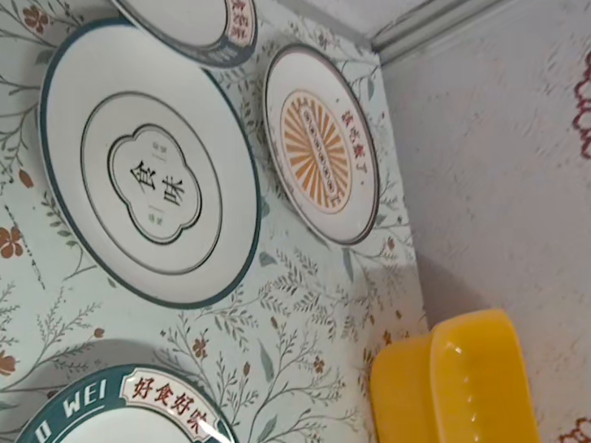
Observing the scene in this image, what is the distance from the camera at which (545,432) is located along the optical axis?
64.0cm

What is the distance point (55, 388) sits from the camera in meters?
0.271

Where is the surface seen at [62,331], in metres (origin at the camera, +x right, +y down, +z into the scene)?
(-0.131, 0.057, 0.284)

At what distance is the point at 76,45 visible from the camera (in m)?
0.331

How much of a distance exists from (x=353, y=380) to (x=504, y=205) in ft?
1.010

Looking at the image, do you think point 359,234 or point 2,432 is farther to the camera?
point 359,234

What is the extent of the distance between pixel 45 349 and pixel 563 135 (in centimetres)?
59.3

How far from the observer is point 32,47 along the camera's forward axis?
32.1cm

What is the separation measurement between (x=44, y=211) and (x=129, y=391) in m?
0.108

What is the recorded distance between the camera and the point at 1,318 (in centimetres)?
25.8

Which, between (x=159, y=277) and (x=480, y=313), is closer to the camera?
(x=159, y=277)

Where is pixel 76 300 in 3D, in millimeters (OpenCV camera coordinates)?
(-128, 43, 297)

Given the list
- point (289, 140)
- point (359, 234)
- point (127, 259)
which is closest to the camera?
point (127, 259)

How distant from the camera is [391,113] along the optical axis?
2.577 feet

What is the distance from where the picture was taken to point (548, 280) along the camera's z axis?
65.6cm

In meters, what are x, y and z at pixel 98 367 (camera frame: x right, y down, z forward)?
(-0.116, 0.079, 0.296)

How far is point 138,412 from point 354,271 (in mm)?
294

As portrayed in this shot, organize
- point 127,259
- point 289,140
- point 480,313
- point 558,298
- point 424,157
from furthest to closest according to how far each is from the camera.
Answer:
point 424,157 > point 558,298 > point 480,313 > point 289,140 > point 127,259

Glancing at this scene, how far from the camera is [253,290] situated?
0.423 metres

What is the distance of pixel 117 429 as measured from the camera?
0.953 ft

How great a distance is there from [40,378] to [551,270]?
572mm

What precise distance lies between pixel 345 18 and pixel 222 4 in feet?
0.871
